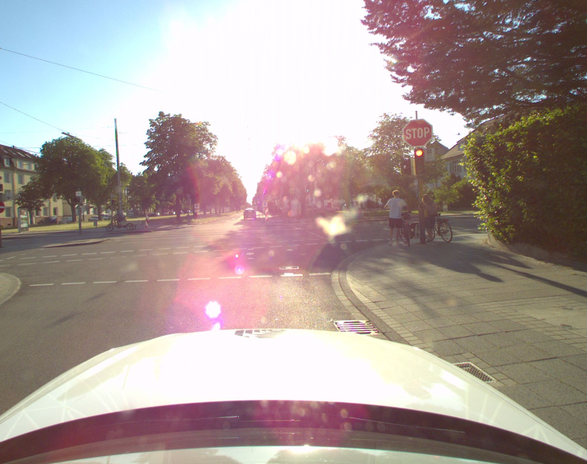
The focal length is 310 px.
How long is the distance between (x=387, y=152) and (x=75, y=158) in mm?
54579

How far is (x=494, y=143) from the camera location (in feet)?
26.3

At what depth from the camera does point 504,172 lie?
302 inches

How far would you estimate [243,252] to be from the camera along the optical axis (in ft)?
35.1

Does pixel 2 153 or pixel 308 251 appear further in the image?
pixel 2 153

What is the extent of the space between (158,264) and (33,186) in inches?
2428

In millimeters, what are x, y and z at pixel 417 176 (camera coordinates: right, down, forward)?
(12499, -5722, 34176)

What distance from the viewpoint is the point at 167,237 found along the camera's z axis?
16508 millimetres

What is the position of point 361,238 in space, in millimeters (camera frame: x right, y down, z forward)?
(2717, 251, 13581)

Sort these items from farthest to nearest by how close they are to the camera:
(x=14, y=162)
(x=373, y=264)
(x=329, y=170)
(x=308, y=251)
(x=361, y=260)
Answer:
(x=14, y=162) > (x=329, y=170) > (x=308, y=251) > (x=361, y=260) > (x=373, y=264)

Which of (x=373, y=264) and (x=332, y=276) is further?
(x=373, y=264)

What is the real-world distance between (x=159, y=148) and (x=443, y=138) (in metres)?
30.9

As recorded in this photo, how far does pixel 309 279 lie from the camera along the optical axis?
6913 millimetres

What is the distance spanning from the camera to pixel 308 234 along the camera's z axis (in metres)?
16.1

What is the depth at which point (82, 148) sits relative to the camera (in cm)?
5130

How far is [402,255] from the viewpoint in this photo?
8.82m

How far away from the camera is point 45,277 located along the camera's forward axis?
7.20m

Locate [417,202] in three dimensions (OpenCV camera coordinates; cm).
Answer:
(2002, -502, 5508)

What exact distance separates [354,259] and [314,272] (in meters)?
2.00

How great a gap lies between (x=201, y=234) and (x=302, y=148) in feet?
63.4

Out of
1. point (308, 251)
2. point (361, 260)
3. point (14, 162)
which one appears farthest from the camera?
point (14, 162)

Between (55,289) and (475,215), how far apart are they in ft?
34.7

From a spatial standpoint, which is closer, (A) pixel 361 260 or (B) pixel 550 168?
(B) pixel 550 168
